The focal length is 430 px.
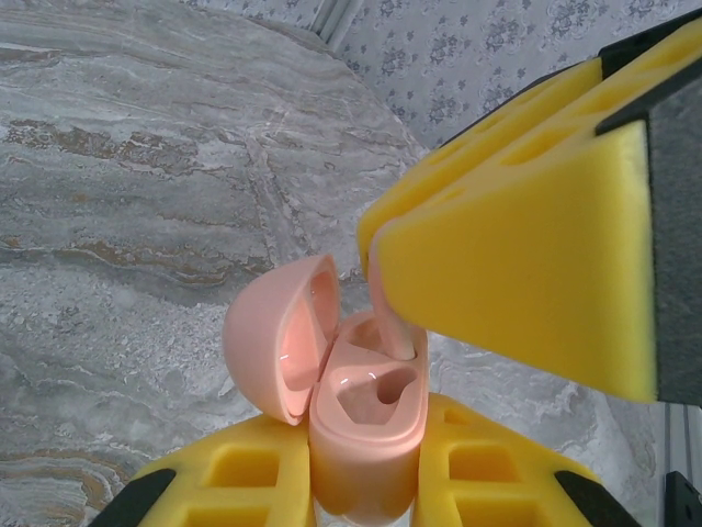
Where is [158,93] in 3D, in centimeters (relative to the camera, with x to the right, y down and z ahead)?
(-16.8, -14.4, 36.2)

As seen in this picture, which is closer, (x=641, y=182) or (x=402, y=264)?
(x=641, y=182)

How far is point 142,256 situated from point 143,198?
5.0 cm

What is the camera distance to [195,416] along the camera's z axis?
21.6cm

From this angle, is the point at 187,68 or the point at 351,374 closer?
the point at 351,374

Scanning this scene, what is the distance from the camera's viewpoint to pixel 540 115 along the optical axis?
0.089 metres

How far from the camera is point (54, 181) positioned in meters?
0.255

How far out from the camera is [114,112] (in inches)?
12.59

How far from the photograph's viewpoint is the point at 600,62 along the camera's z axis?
0.089 meters

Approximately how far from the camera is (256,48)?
0.522 m

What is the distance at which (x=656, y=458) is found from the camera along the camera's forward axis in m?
0.432

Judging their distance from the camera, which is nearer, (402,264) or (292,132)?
(402,264)

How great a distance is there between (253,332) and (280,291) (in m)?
0.010

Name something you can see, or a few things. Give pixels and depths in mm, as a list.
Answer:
- pink case (368,438): 67 mm

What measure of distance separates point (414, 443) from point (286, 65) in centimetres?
55.6

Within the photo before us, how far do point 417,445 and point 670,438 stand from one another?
557mm

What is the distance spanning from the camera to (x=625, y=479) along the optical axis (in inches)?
14.97

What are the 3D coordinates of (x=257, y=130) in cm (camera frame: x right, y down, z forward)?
(-9.5, -12.8, 41.0)
